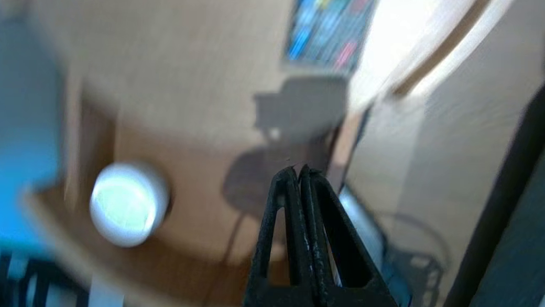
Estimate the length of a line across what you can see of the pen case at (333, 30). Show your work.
Actual span ≈ 5.0 cm
Endpoints: (291, 21), (365, 38)
Span in pixels = √((365 − 291)² + (38 − 21)²) = 76 px
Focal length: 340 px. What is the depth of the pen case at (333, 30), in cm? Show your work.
Distance from the camera = focal length × actual span / span in pixels = 340 × 5.0 / 76 = 22.4 cm
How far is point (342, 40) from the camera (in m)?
0.226
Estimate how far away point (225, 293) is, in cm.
35.4
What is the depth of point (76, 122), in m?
0.335
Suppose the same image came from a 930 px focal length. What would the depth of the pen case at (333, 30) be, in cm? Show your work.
Distance from the camera = focal length × actual span / span in pixels = 930 × 5.0 / 76 = 61.2 cm
